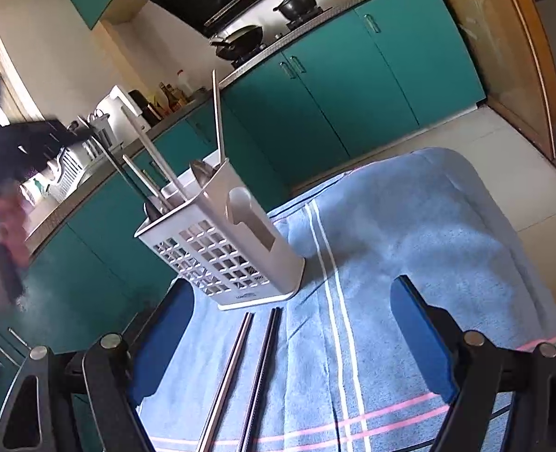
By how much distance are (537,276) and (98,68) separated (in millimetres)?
2103

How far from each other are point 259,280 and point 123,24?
2.32 m

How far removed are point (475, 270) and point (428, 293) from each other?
0.04m

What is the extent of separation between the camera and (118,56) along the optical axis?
4.764 ft

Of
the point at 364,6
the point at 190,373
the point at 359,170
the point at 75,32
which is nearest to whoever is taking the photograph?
the point at 190,373

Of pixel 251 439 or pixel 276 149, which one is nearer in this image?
pixel 251 439

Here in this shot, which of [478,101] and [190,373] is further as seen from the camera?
[478,101]

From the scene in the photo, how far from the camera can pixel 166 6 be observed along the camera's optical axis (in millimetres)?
1326

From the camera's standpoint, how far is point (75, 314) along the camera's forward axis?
0.59 metres

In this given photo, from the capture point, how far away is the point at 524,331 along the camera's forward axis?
0.442 ft

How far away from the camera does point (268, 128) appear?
1.53 meters

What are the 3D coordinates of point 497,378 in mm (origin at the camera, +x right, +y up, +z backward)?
(56, -41, -51)

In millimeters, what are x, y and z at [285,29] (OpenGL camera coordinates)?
(36, 1258, -1547)

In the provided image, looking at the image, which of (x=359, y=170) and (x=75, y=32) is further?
(x=75, y=32)

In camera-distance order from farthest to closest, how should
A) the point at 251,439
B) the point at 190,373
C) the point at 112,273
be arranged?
the point at 112,273 → the point at 190,373 → the point at 251,439

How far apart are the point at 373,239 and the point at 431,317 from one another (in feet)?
0.75

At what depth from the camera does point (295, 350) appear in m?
0.26

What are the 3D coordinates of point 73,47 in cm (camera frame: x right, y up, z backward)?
(-133.0, 108.6, -121.9)

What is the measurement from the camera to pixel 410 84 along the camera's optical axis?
1186 mm

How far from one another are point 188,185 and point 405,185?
26.6cm

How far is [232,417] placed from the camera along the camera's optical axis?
23.9cm

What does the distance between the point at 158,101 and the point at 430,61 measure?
63.30 inches

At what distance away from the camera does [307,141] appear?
153.0 centimetres
